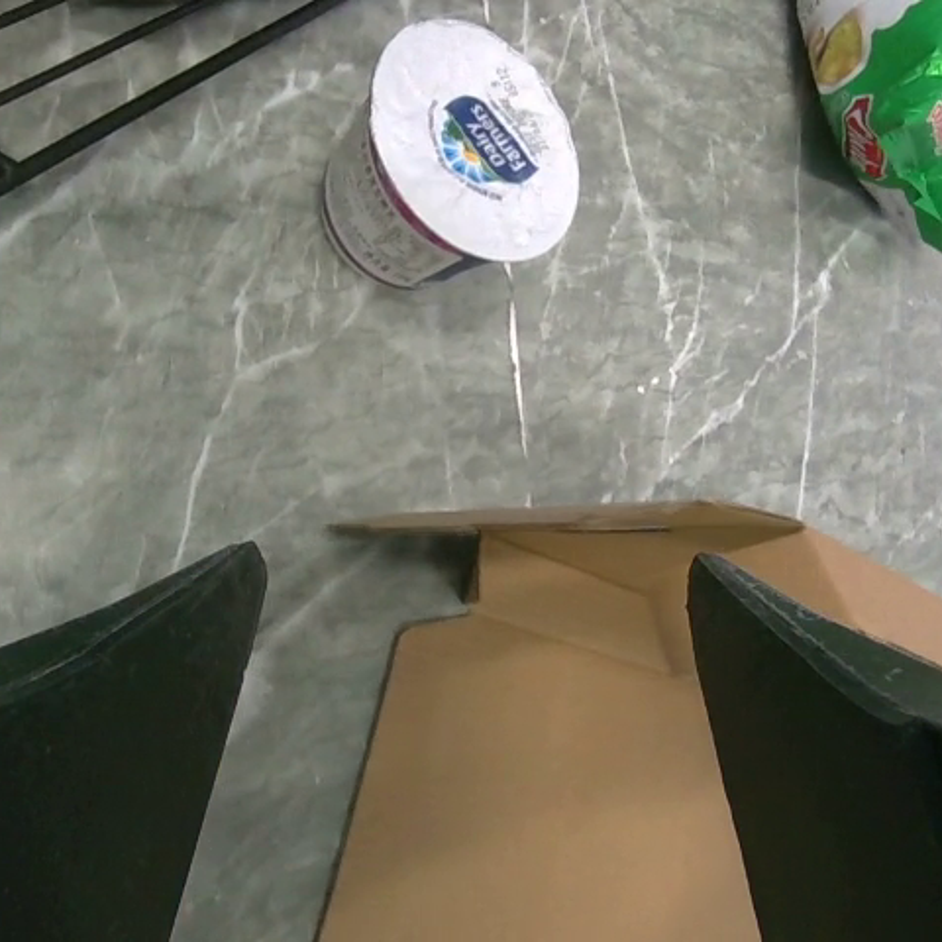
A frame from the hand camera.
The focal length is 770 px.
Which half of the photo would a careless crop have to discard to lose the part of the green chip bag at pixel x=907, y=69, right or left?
Right.

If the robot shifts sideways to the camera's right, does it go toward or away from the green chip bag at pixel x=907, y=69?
Toward.

